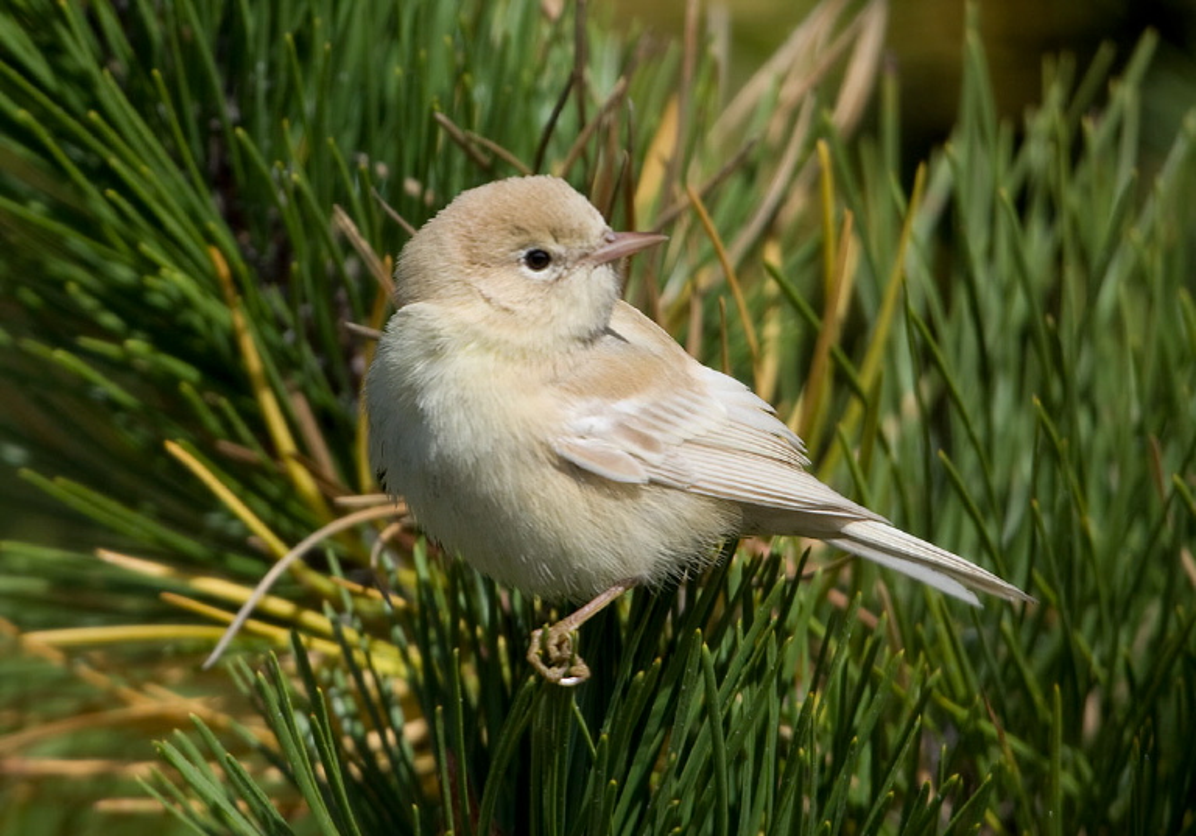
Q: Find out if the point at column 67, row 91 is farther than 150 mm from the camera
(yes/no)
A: yes
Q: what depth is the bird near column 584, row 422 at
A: 335 mm
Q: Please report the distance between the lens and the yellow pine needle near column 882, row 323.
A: 311 mm
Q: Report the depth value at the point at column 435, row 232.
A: 323 mm
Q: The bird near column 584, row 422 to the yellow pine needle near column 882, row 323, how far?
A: 54 mm
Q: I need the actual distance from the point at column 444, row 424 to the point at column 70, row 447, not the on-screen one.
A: 66 mm
